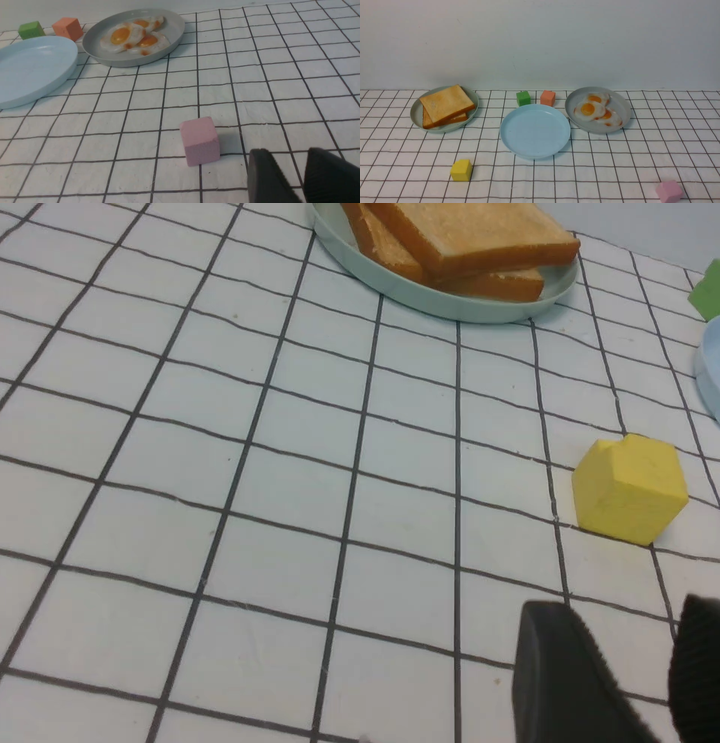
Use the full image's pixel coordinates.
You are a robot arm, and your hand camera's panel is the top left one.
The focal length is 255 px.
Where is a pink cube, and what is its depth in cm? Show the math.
Pixel: (200, 141)
Endpoints: (196, 119), (205, 163)
Apparent size = sqrt((205 - 196)^2 + (163 - 119)^2) = 45 px
Physical size: about 4.7 cm
Depth = focal length * physical size / apparent size = 255 * 4.7 / 45 = 26.6 cm
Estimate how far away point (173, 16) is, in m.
0.510
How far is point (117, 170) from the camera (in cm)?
27.9
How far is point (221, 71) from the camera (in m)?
0.385
